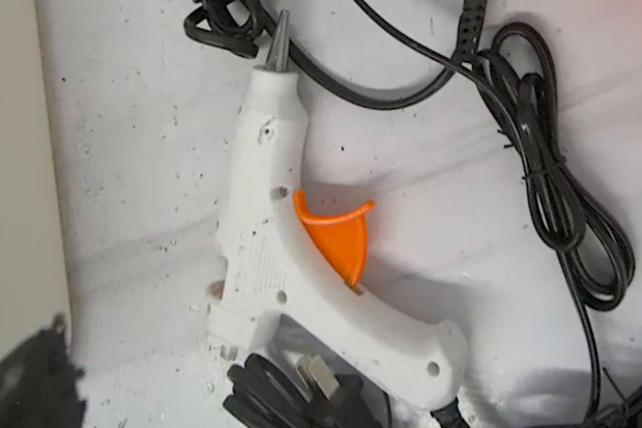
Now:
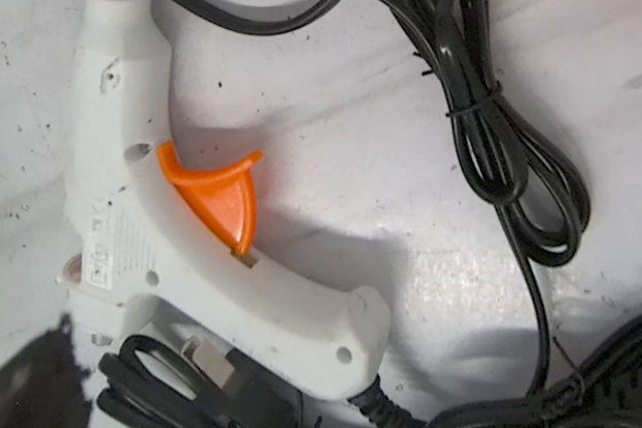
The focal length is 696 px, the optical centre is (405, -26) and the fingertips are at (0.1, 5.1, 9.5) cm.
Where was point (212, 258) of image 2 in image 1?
[330, 283]
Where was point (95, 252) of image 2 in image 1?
[237, 273]
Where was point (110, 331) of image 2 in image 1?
[240, 343]
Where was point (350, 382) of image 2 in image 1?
[436, 394]
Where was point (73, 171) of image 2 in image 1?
[227, 205]
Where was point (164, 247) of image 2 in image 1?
[293, 271]
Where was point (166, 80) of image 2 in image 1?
[302, 142]
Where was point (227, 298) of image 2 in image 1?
[341, 317]
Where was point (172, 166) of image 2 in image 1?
[302, 208]
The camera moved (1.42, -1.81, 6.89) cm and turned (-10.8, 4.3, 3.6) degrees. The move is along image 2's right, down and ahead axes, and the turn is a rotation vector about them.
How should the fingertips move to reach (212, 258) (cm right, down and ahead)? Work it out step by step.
Match in image 1: (330, 283)
Lens distortion: small
Corrected for the turn = (330, 283) rotated by (10.8, -4.3, -3.6) degrees = (298, 144)
Disparity in y = 144 - 258 = -114 px
Pixels from centre = 144 - (-26) = 170 px
Depth = (focal length * move down - pixels from centre * move ahead) / disparity = (696 * (-1.81) - 170 * 6.89) / (-114) = (-1259.76 - 1171.3) / (-114) = -2431.06 / (-114) = 21.3 cm
Right of the camera: about -5.9 cm
Down from the camera: about 8.1 cm
From the fingertips = (right, down, depth) - fingertips = (-5.9, 8.1, 21.3) - (0.1, 5.1, 9.5) = (-6.0, 3.0, 11.8) cm
Between the fingers? no
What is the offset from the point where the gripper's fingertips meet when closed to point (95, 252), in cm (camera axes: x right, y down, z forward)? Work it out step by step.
Match in image 1: (237, 273)
Lens distortion: small
Corrected for the turn = (237, 273) rotated by (10.8, -4.3, -3.6) degrees = (207, 143)
Disparity in x = 207 - 95 = 112 px
Pixels from centre = 207 - 405 = -198 px
Depth = (focal length * move right - pixels from centre * move ahead) / disparity = (696 * 1.42 - (-198) * 6.89) / 112 = (988.32 - (-1364.22)) / 112 = 2352.54 / 112 = 21.0 cm
Right of the camera: about -9.3 cm
Down from the camera: about 7.8 cm
From the fingertips = (right, down, depth) - fingertips = (-9.3, 7.8, 21.0) - (0.1, 5.1, 9.5) = (-9.4, 2.7, 11.5) cm
Between the fingers? no
